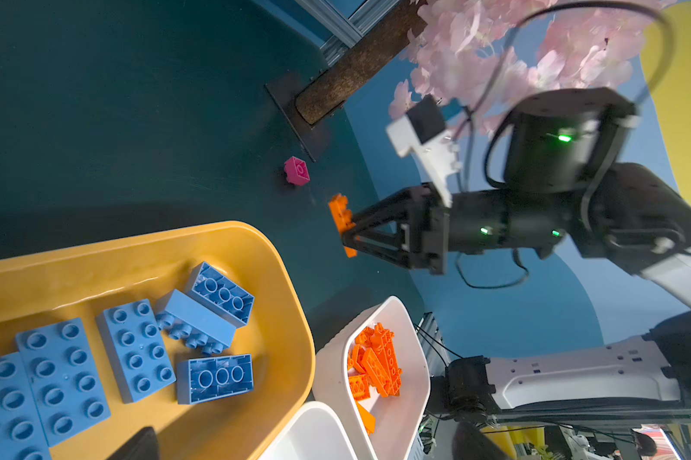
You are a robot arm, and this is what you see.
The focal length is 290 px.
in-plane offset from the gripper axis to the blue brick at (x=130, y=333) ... Left: 11.9 cm, then down: 4.2 cm
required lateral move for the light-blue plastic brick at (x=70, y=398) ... Left
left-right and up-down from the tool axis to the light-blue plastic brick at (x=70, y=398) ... Left: 13.7 cm, then down: 5.3 cm
